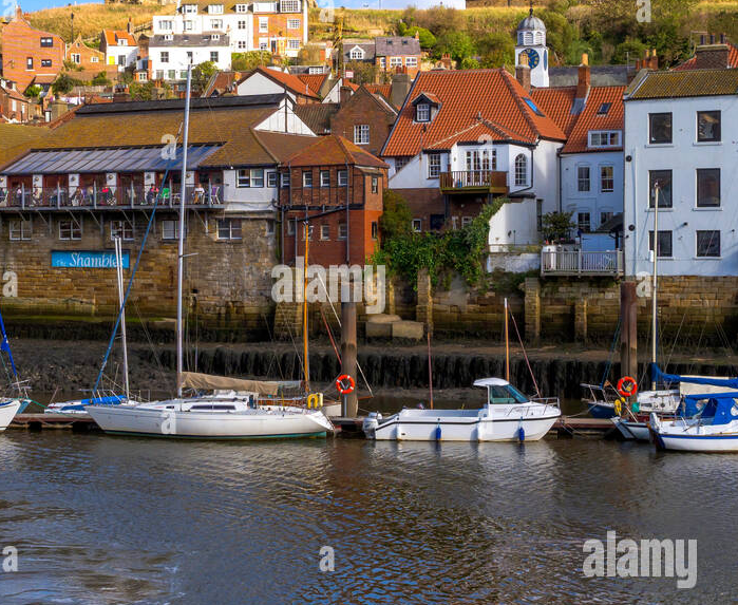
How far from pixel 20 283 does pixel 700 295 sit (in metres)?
33.4

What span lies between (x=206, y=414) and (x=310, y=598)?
16496 mm

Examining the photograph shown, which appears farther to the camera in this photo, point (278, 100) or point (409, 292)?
point (278, 100)

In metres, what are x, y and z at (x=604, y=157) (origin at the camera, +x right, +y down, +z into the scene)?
(10.62, -6.53, 58.06)

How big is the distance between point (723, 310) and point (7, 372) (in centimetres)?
2835

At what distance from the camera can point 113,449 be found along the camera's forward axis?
3755 cm

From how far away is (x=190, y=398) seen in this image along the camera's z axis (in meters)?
39.8

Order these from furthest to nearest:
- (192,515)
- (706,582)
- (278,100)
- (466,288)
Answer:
(278,100) > (466,288) > (192,515) > (706,582)

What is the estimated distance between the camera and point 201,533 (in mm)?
27046

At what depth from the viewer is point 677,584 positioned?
23.6 metres

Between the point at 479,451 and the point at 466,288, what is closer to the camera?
the point at 479,451

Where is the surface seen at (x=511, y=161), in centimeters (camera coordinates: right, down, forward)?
(631, -627, 5688)

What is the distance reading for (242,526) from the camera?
27699 millimetres

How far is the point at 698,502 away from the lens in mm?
30404

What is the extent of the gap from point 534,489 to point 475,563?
281 inches

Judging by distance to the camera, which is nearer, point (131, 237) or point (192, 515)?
point (192, 515)

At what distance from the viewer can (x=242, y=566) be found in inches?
965

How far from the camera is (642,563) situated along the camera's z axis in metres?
24.8

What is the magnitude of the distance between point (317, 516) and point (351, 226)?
29.1 metres

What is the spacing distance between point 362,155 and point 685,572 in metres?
36.4

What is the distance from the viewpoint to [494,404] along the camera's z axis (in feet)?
126

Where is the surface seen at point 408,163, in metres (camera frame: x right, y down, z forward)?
(1.80, -6.45, 59.21)

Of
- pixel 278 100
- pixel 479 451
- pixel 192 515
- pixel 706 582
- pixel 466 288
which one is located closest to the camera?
pixel 706 582
